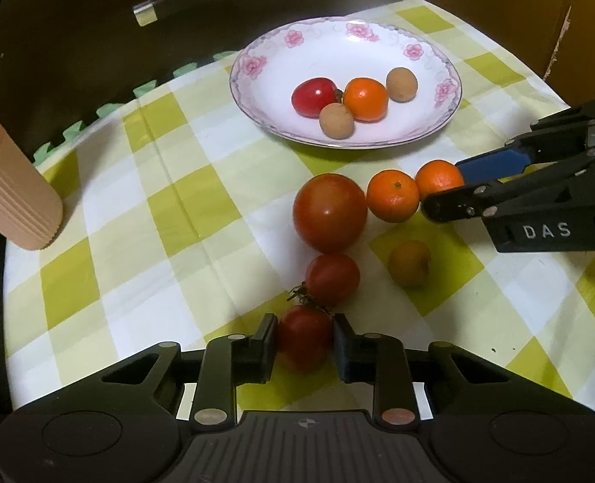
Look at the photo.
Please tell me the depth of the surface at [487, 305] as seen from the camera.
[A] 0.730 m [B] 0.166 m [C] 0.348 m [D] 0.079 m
[B] 0.166 m

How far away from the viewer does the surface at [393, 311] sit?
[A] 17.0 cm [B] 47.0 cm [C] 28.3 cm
[A] 17.0 cm

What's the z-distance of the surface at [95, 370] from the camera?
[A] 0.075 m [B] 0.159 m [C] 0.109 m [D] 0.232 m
[B] 0.159 m

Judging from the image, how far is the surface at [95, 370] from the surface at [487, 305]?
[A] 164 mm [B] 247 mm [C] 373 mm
[B] 247 mm

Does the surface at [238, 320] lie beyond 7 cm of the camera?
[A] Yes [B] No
[A] Yes

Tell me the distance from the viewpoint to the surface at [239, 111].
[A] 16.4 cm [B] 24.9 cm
[B] 24.9 cm

